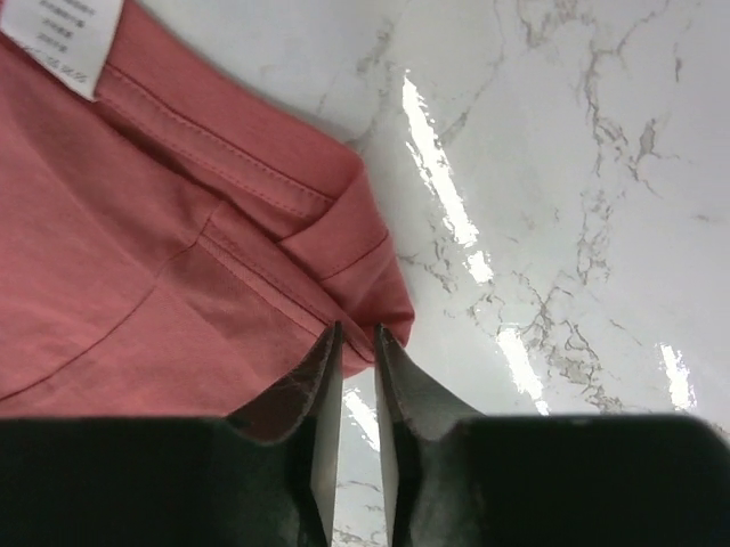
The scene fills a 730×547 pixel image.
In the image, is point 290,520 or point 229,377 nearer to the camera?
point 290,520

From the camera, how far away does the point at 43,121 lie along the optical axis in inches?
5.18

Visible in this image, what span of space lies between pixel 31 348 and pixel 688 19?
9.79 inches

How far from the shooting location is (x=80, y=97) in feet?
0.428

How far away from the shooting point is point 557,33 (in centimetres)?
13.0

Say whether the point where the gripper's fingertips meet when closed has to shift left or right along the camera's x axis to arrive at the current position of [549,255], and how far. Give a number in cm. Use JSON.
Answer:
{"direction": "right", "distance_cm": 7.1}

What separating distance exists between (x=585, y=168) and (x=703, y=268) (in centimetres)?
6.7

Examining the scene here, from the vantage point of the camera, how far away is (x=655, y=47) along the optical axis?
0.436ft

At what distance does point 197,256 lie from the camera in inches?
6.04

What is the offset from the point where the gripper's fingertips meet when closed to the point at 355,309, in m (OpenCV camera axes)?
(-0.001, -0.008, 0.016)

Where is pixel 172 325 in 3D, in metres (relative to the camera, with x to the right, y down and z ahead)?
(-0.071, 0.019, 0.166)

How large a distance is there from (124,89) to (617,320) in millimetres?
194

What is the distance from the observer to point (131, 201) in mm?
144

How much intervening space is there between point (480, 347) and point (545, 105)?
0.308 ft

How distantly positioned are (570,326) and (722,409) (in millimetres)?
94

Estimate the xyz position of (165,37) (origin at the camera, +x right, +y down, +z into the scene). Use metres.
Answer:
(-0.056, -0.068, 0.127)

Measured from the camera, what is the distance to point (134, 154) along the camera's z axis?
13.8 cm

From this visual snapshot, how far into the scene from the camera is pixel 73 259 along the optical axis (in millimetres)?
153

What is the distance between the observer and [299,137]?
0.139 meters

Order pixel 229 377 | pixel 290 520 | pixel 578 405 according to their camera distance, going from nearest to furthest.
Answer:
pixel 290 520 < pixel 229 377 < pixel 578 405

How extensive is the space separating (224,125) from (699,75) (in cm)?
14.8

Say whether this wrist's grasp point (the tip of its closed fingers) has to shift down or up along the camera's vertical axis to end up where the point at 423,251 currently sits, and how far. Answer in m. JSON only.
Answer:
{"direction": "up", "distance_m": 0.029}

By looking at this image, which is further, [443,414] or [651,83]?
[651,83]

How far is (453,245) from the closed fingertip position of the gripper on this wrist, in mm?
48

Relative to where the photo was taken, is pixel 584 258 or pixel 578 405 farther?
pixel 578 405

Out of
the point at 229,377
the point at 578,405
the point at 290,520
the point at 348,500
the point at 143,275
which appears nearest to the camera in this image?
the point at 290,520

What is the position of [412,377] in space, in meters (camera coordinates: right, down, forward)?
(0.011, 0.023, 0.099)
